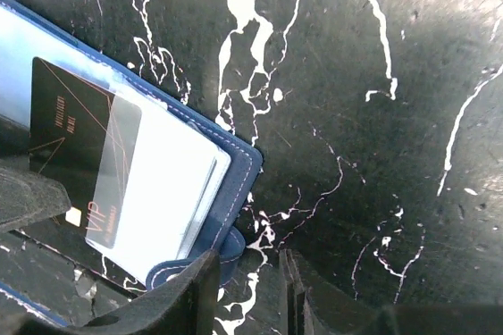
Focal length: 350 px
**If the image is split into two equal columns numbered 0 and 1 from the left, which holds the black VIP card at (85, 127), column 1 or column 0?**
column 0

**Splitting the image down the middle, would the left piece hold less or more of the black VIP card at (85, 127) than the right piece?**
more

